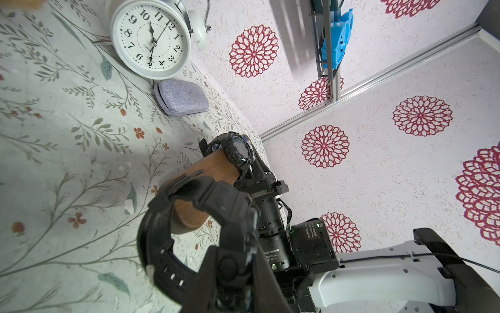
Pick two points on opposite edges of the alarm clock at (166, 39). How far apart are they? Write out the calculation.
Actual size: about 12.2 cm
Edges: (111, 39), (206, 39)
Size in the image = 206 - 111 = 95 px
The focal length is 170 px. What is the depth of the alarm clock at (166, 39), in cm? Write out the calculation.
Depth = focal length * actual size / size in the image = 170 * 12.2 / 95 = 21.8 cm
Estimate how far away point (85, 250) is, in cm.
14.2
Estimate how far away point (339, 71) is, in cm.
68.6
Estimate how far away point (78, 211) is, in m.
0.148
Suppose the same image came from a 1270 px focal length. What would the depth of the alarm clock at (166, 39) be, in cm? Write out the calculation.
Depth = focal length * actual size / size in the image = 1270 * 12.2 / 95 = 163.1 cm
